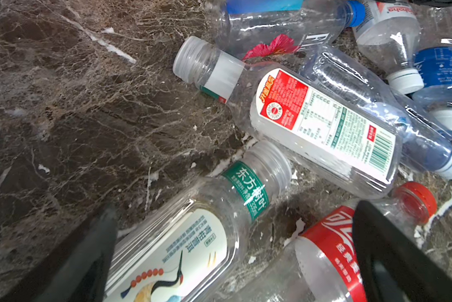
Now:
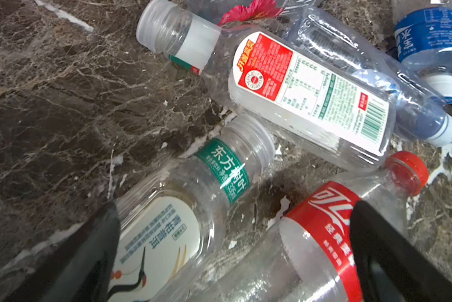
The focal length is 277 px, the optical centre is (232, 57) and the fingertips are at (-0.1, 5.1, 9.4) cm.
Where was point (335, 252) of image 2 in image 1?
[345, 269]
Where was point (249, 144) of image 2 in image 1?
[269, 167]
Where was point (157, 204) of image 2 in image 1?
[192, 214]
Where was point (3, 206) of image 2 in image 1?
[61, 211]
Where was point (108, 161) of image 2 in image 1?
[146, 177]
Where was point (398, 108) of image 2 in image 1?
[407, 140]
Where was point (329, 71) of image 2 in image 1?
[341, 105]
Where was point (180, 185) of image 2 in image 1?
[208, 200]
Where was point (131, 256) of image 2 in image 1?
[171, 257]
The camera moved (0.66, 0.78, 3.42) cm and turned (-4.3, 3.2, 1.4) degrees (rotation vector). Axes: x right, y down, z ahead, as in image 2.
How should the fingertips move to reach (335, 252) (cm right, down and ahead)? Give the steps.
Same point in image 1: (345, 269)
Lens distortion: small, but non-square pixels can throw off triangulation
Depth by eye ≈ 16.8 cm
Right of the camera ≈ 6.2 cm
Down from the camera ≈ 11.1 cm
From the fingertips = (right, down, depth) - fingertips = (6.2, 11.1, 16.8) - (-0.1, 5.1, 9.4) = (6.3, 6.0, 7.4) cm
Between the fingers? no
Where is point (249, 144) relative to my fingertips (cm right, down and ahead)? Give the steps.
Same point in image 1: (269, 167)
Lens distortion: small
With the camera's turn undone = (269, 167) rotated by (4.3, -3.2, -1.4) degrees = (255, 142)
Disparity in x = 255 - 249 = 6 px, too small to triangulate
Depth by eye ≈ 19.0 cm
Right of the camera ≈ 1.1 cm
Down from the camera ≈ 5.6 cm
From the fingertips = (right, down, depth) - fingertips = (1.1, 5.6, 19.0) - (-0.1, 5.1, 9.4) = (1.2, 0.5, 9.6) cm
Between the fingers? no
